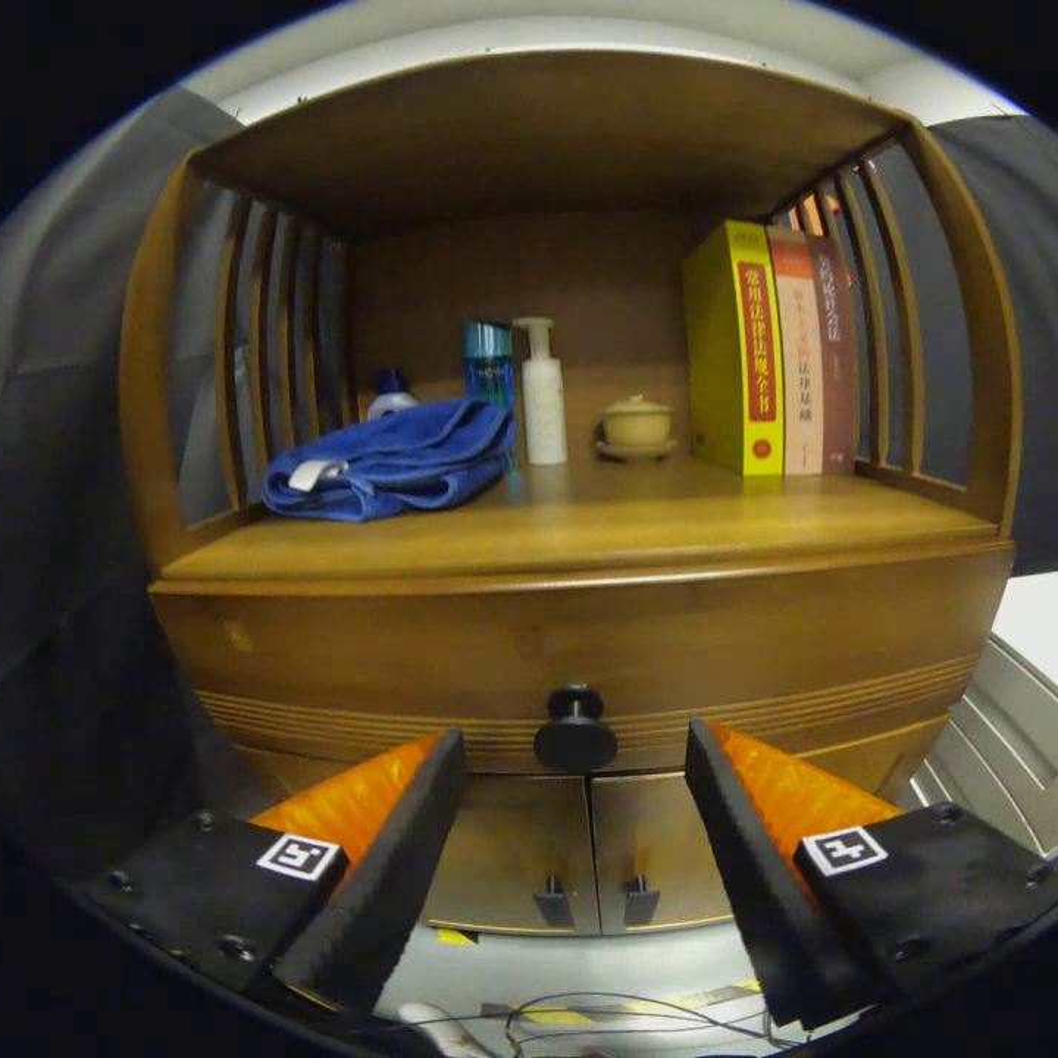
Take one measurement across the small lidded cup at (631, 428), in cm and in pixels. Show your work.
Physical size ≈ 7.6 cm
Edge pixels: (598, 428), (672, 428)
Size in pixels = 672 − 598 = 74 px
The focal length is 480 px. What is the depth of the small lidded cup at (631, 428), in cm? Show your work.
Depth = focal length × physical size ÷ size in pixels = 480 × 7.6 ÷ 74 = 49.3 cm
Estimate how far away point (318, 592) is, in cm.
22.2
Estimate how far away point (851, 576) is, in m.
0.222
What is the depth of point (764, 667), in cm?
24.0
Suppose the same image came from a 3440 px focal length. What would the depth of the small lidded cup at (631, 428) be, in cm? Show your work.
Depth = focal length × physical size ÷ size in pixels = 3440 × 7.6 ÷ 74 = 353.3 cm
